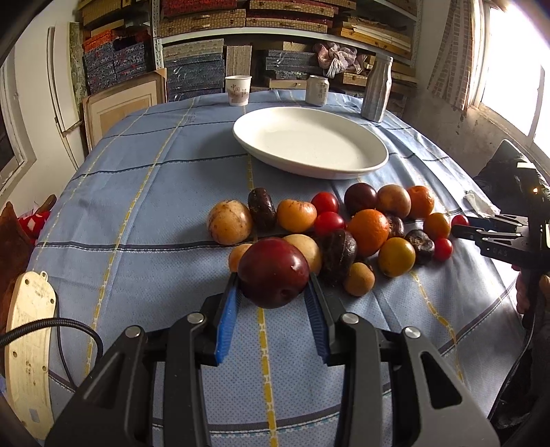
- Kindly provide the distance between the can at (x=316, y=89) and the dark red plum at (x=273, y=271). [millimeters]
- Roughly 579 millimeters in a straight line.
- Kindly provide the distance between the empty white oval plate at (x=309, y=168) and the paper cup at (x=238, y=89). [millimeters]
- Roughly 397 millimeters in a straight line.
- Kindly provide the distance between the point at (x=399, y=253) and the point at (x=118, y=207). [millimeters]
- Roughly 328 millimeters in a straight line.
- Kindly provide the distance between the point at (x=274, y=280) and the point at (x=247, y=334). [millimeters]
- Roughly 67 millimeters in a straight line.
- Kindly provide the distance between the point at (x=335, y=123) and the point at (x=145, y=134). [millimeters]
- Roughly 415 millimeters in a straight line.
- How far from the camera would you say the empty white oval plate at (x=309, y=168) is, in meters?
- Maybe 0.232 meters.
